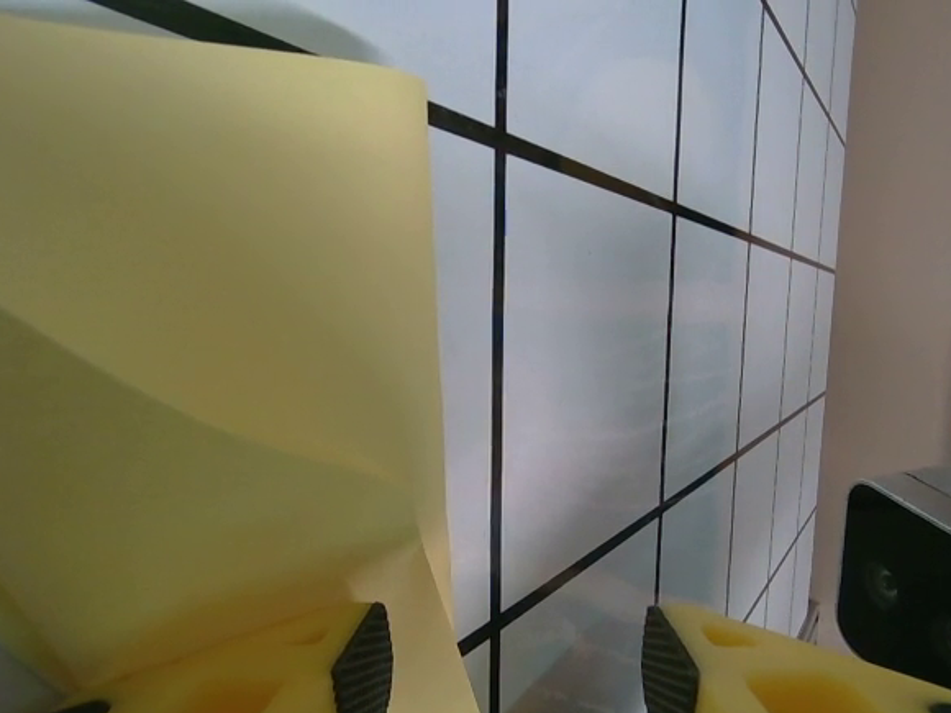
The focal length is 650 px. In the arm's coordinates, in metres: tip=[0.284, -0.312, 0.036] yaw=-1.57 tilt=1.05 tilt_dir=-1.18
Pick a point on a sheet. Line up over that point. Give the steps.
Sheet: at (200, 330)
Where the gripper would land: (398, 597)
Gap right in the picture ≈ -0.032 m
Gap up in the picture ≈ 0.044 m
Picture right, in the arm's axes = (cos(yaw), sin(yaw)) = (cos(-1.57), sin(-1.57)) = (0.001, -1.000)
Picture up, in the arm's axes = (-sin(yaw), cos(yaw)) = (1.000, 0.001)
Move = gap right × picture right + gap up × picture up = -0.032 × (0.001, -1.000) + 0.044 × (1.000, 0.001) = (0.044, 0.032) m
Goal = tip + move = (0.284, -0.312) + (0.044, 0.032) = (0.328, -0.280) m
Distance to move = √(0.044² + 0.032²) = 0.054 m
Lined up before the move (within 0.02 m)? 0.054 ≥ 0.02, so no
